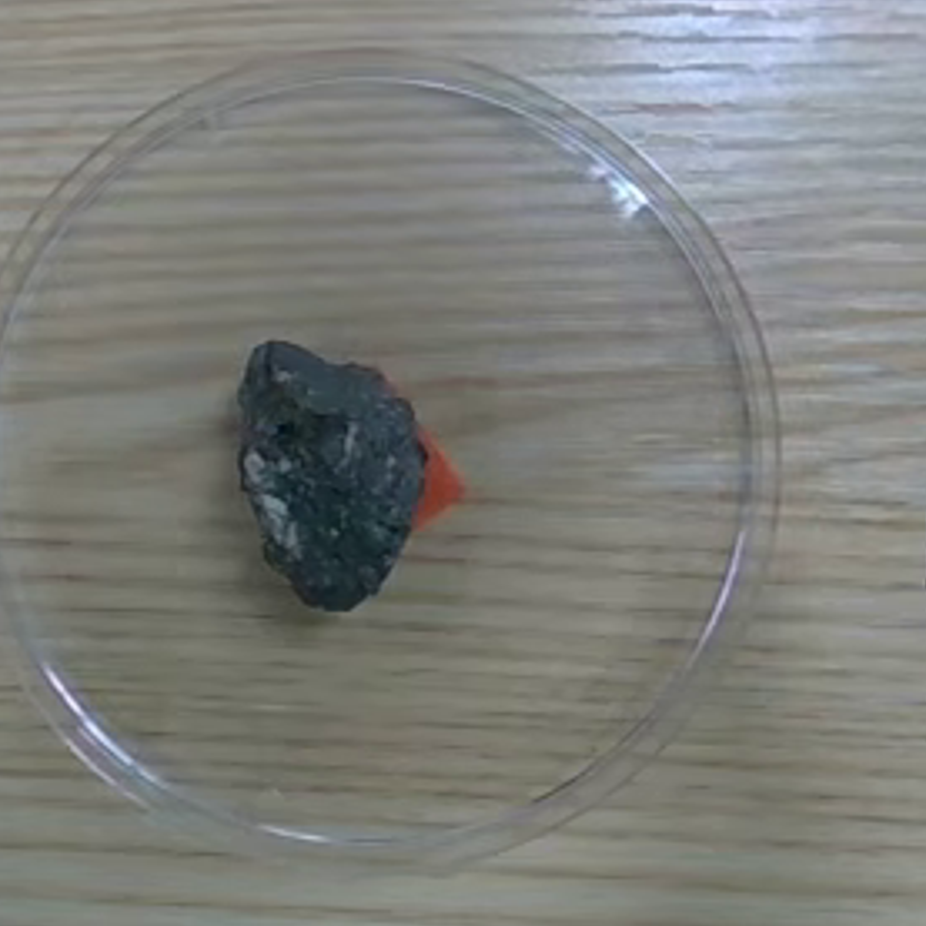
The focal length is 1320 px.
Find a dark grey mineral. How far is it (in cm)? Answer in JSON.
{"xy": [332, 459], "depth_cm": 14.2}
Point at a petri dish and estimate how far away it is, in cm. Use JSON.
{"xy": [422, 218], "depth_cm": 15.3}
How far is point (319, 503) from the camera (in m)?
0.143
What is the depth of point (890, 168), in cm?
14.9
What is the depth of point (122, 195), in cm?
15.6
